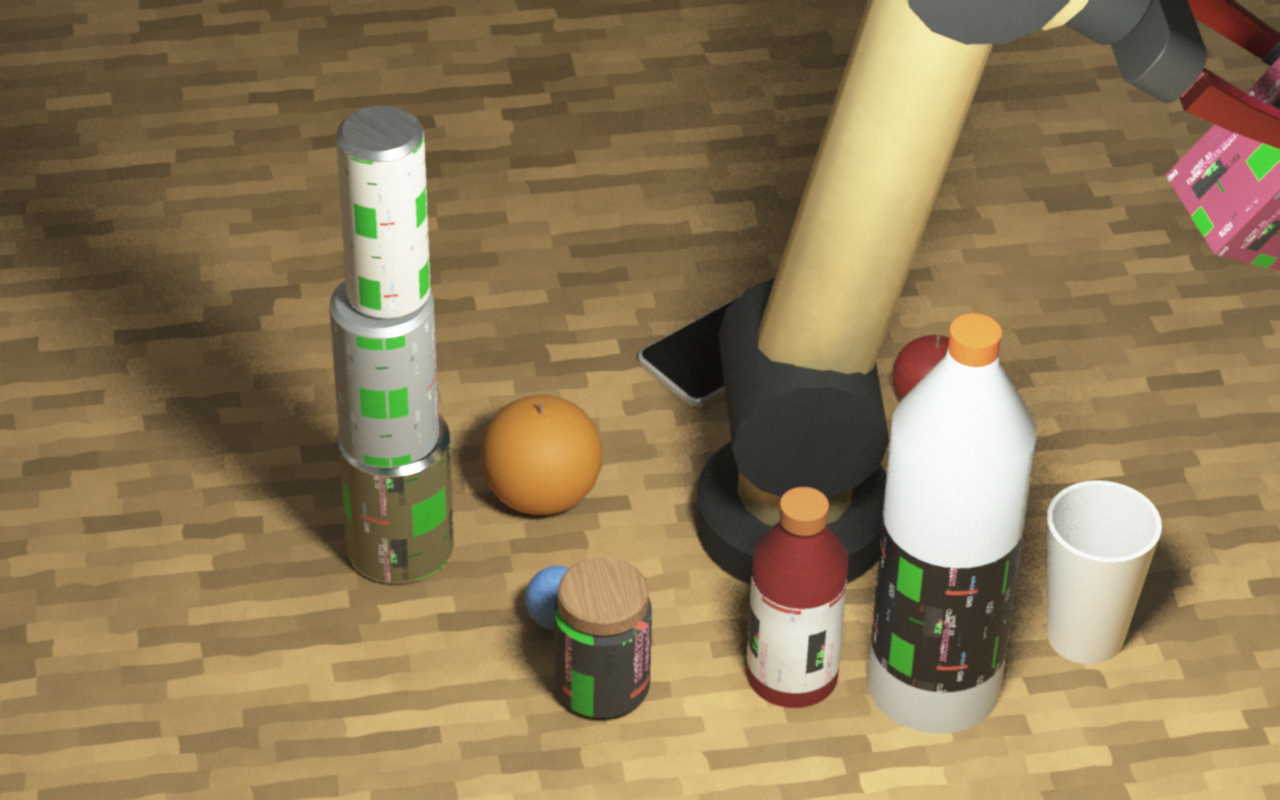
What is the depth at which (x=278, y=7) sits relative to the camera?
2.582 m

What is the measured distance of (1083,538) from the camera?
2.052 m

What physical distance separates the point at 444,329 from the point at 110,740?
44.7cm

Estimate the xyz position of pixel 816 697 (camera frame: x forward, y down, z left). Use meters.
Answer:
(2.022, 0.194, -0.115)

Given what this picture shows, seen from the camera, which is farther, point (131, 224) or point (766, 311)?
point (131, 224)

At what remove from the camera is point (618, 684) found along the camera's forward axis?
198.8 centimetres

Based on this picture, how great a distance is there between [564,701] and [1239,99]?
581 mm

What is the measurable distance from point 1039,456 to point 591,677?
407mm

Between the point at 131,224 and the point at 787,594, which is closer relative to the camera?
the point at 787,594

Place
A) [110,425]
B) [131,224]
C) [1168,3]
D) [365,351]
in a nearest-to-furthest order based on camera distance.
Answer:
[1168,3]
[365,351]
[110,425]
[131,224]

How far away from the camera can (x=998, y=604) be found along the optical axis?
1943 millimetres

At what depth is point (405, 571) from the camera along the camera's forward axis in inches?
82.19

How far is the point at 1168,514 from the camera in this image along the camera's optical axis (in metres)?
2.160

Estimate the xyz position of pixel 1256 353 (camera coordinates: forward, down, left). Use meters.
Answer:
(2.285, -0.034, -0.455)

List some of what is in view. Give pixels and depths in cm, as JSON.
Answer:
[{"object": "jar", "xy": [602, 638], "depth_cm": 196.1}]

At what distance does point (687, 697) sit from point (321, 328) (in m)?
0.447

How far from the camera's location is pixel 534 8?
258.7 centimetres

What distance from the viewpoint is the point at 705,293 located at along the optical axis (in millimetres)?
2325
